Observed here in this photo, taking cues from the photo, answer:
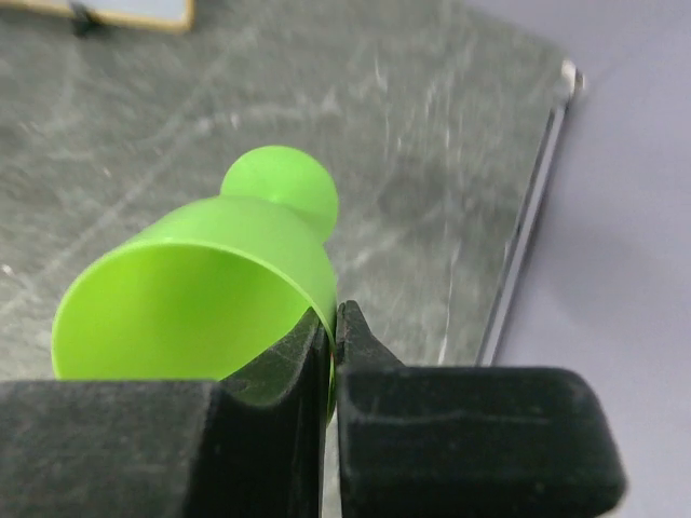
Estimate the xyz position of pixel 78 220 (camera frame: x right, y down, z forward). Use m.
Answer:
(-0.276, -0.035, 0.421)

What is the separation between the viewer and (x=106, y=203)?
1.402 ft

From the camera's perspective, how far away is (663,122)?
0.392m

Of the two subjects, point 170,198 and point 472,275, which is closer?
point 170,198

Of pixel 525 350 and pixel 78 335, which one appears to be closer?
pixel 78 335

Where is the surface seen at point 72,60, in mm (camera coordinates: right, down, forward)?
(-294, -204, 439)

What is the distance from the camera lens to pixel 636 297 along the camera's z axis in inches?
13.75

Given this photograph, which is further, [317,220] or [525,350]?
[525,350]

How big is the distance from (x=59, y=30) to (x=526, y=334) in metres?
0.597

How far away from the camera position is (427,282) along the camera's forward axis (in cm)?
46.9

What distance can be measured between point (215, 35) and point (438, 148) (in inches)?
11.01

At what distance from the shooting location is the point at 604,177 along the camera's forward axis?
17.57 inches

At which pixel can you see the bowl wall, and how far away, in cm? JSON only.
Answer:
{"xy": [217, 281], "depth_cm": 18.4}

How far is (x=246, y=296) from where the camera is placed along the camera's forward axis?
0.619 ft

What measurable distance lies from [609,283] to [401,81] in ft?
1.014

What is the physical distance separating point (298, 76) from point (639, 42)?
1.250ft

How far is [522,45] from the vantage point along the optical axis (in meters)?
0.523

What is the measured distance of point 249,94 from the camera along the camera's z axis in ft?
1.521
